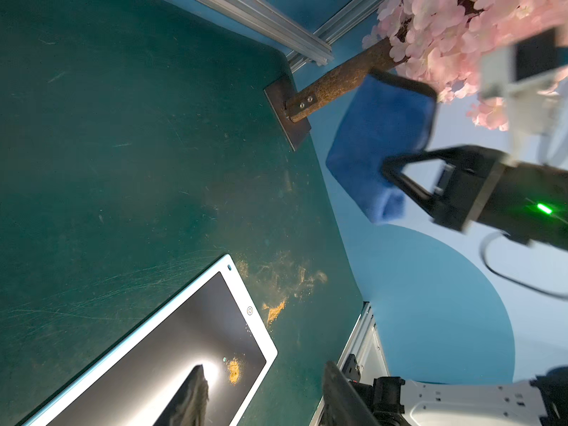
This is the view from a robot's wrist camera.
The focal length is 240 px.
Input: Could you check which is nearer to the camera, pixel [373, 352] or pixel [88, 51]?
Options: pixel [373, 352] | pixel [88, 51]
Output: pixel [88, 51]
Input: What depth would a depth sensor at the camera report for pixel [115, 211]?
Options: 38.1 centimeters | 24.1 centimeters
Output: 24.1 centimeters
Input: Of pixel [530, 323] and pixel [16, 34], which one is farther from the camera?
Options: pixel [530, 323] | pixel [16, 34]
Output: pixel [530, 323]
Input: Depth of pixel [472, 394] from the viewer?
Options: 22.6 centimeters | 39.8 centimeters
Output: 39.8 centimeters
